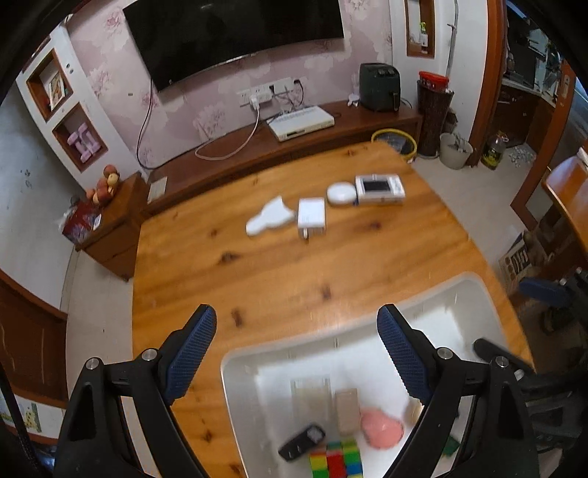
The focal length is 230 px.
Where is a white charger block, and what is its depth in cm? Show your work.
Location: (311, 208)
Edge pixels: (297, 218), (325, 218)
Apparent size = 325 − 297 = 28 px
Real size ≈ 4.4 cm
Depth = focal length × real size ÷ apparent size = 230 × 4.4 ÷ 28 = 36.1 cm
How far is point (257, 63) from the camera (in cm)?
91.9
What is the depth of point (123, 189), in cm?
96.3
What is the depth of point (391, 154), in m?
0.457
